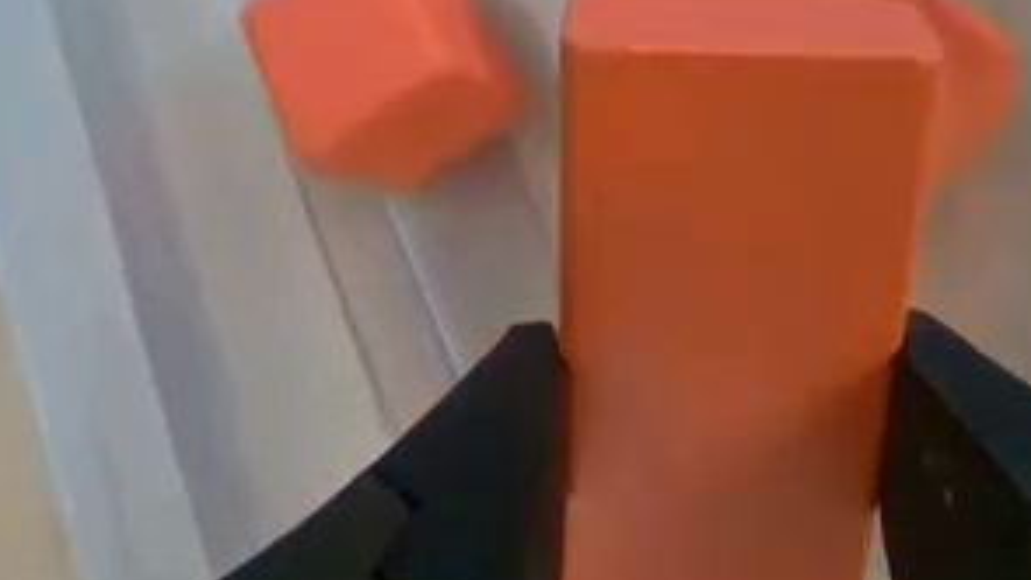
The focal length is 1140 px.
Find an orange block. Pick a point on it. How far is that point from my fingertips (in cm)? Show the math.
Where the fingertips would meet: pixel (710, 368), depth ≈ 10.9 cm
Orange block: pixel (746, 99), depth ≈ 8.9 cm
Ahead = object depth - fingertip depth = 8.9 - 10.9 = -2.0 cm
Right of the fingertips ≈ 0.1 cm
Down from the fingertips ≈ -2.4 cm
Distance = sqrt(ahead^2 + right^2 + down^2) = sqrt((-2.0)^2 + 0.1^2 + (-2.4)^2) = 3.1 cm
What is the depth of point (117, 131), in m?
0.237
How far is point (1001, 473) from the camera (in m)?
0.073
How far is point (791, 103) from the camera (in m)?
0.089
